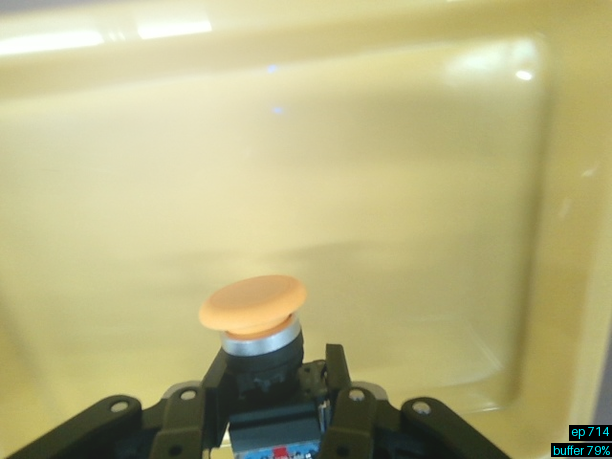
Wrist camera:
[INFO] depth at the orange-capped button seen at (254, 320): 13.3 centimeters
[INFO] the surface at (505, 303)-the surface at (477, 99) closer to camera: the surface at (477, 99)
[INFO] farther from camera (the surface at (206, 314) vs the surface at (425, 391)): the surface at (425, 391)
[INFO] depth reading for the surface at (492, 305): 21.2 centimeters
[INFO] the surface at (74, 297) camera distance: 19.4 centimeters
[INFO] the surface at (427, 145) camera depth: 17.8 centimeters
